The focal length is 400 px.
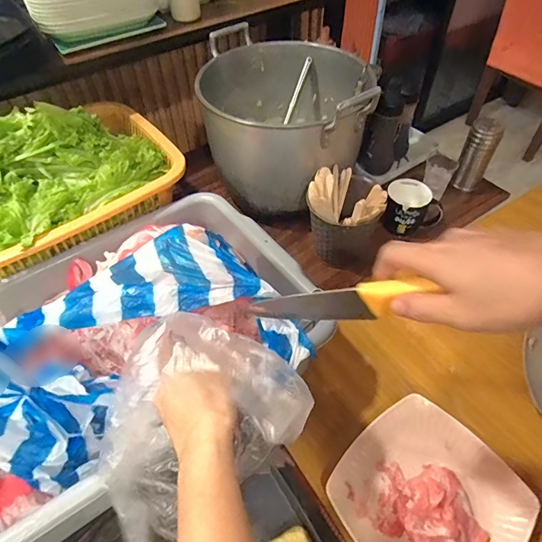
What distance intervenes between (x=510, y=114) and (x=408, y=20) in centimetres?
82.7

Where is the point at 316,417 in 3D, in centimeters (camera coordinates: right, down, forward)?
(6.9, 22.0, 60.8)

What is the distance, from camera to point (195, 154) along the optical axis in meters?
0.955

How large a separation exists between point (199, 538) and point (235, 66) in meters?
0.865

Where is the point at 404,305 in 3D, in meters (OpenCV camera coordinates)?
(0.108, 0.028, 0.329)

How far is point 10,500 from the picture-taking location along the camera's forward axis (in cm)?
49.7

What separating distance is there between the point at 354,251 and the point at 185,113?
816 millimetres

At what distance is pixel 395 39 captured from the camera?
231.4 cm

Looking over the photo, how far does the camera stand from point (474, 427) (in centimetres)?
58.8

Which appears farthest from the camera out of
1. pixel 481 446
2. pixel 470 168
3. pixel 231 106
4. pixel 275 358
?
pixel 231 106

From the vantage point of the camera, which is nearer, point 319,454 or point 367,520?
point 367,520

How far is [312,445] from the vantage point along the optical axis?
57.9cm

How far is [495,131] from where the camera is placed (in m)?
0.780

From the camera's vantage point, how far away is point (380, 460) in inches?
21.80

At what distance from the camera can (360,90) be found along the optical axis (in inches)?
25.93

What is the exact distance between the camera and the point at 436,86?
241.6cm

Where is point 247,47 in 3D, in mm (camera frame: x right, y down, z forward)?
(-50, -463, 837)

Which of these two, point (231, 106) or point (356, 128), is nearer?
point (356, 128)

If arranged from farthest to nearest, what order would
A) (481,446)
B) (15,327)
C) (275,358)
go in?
(481,446) → (15,327) → (275,358)

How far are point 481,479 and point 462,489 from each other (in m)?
0.037

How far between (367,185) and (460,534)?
54.1 cm

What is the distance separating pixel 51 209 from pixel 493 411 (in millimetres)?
731

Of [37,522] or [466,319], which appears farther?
[37,522]
